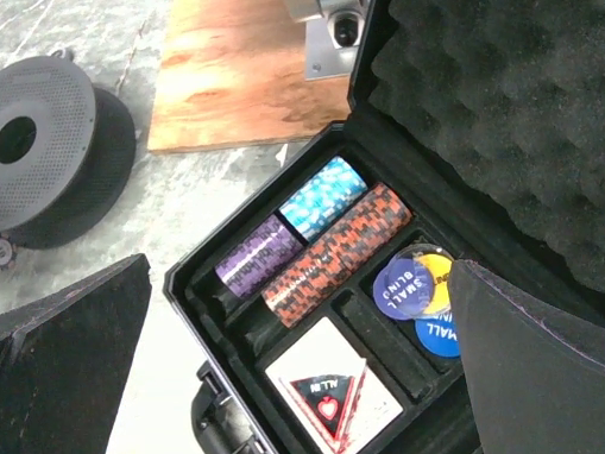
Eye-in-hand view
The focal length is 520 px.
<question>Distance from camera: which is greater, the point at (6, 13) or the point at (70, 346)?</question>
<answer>point at (6, 13)</answer>
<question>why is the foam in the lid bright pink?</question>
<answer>The foam isn't pink, it's dark grey or black.</answer>
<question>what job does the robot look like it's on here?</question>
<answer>It looks like it's packing or unpacking a poker set, with the gripper open over the case.</answer>
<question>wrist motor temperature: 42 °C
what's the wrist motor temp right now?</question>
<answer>42 °C</answer>
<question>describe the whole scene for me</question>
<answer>An open black case with a foam-lined lid holds stacks of poker chips, some round markers and a triangular piece on a white square. The case sits on a grey marbled surface, with the gripper's two dark fingers coming in from the sides. A round black perforated object is at the left, and a wooden board with a metal fixture is at the top.</answer>
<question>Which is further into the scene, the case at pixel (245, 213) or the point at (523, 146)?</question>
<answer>case at pixel (245, 213)</answer>
